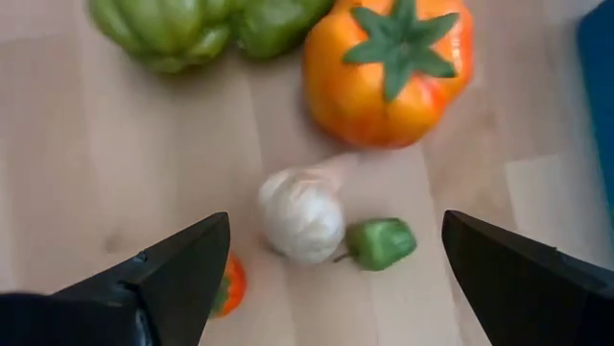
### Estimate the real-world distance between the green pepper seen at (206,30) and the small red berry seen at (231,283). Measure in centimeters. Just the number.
12.0

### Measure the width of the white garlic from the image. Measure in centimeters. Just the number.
4.0

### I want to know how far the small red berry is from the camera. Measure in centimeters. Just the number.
15.0

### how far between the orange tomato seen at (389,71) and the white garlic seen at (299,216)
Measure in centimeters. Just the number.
7.1

